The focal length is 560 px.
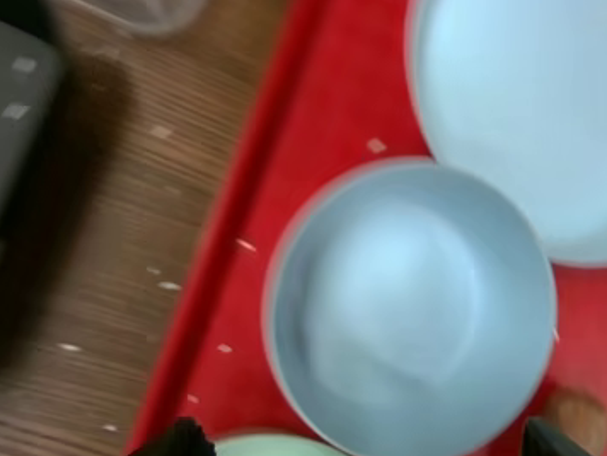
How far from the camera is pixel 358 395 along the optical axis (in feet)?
0.82

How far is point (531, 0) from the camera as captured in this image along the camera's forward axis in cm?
26.9

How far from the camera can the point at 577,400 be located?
9.63 inches

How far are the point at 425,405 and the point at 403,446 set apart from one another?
3.1cm

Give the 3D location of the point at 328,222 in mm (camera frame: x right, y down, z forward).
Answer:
(11, -2, 240)

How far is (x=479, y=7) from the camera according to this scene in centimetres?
26.5

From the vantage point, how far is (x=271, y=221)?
25.2 cm

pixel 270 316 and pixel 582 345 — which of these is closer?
pixel 270 316

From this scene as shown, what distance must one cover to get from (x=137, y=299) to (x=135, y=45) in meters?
0.11

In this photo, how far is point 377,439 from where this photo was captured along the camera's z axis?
8.80 inches

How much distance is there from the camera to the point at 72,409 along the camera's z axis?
0.790 ft

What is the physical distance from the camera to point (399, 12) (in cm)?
26.3

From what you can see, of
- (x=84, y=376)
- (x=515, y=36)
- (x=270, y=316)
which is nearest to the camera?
(x=270, y=316)

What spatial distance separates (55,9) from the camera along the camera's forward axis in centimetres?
24.3

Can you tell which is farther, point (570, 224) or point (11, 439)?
point (570, 224)

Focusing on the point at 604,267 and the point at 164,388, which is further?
the point at 604,267

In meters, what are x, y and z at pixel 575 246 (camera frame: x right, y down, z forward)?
(0.135, 0.009, 0.260)

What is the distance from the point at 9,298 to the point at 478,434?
19.9 centimetres

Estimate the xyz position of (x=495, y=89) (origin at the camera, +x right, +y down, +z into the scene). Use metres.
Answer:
(0.095, -0.068, 0.266)

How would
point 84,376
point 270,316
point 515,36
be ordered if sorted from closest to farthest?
point 270,316, point 84,376, point 515,36

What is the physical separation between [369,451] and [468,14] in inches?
8.09

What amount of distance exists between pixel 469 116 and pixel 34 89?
19.0 centimetres

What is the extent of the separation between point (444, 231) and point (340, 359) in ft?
0.25
